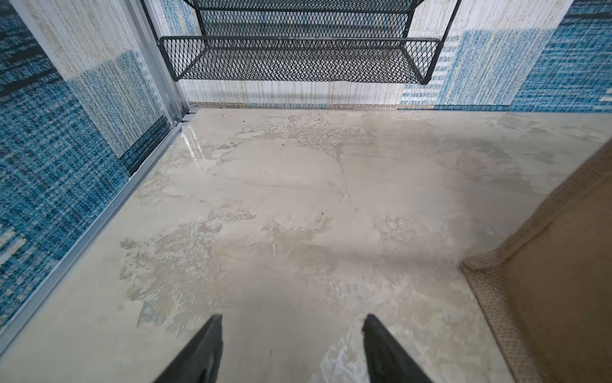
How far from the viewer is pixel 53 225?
0.784 ft

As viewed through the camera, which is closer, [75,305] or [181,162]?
[75,305]

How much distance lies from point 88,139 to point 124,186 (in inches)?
2.85

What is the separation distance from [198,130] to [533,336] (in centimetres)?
39.7

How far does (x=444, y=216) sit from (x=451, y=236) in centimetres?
2.0

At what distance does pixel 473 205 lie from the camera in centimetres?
21.5

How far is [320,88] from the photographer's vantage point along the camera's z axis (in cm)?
37.4

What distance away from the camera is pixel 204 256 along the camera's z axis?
0.639 ft

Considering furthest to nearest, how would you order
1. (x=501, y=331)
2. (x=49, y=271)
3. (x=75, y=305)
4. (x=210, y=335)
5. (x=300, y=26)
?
1. (x=300, y=26)
2. (x=49, y=271)
3. (x=75, y=305)
4. (x=501, y=331)
5. (x=210, y=335)

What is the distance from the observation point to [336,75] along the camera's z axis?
342 mm

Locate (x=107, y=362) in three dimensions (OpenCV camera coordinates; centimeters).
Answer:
(-13.5, 11.5, 14.9)

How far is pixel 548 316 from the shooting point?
0.135m

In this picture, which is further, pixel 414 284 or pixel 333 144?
pixel 333 144

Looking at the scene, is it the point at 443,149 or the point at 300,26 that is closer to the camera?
the point at 443,149

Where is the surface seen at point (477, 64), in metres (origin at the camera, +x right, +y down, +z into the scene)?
(0.301, -0.197, 0.362)

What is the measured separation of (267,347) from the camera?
15.0 cm

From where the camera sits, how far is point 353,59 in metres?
0.329

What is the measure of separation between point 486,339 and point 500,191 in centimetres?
14.7

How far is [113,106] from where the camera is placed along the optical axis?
0.978ft

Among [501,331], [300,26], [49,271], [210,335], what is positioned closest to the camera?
[210,335]

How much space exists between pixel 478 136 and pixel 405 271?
227 millimetres

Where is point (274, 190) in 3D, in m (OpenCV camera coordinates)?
(-0.029, 0.002, 0.239)

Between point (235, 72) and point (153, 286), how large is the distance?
29.9 cm
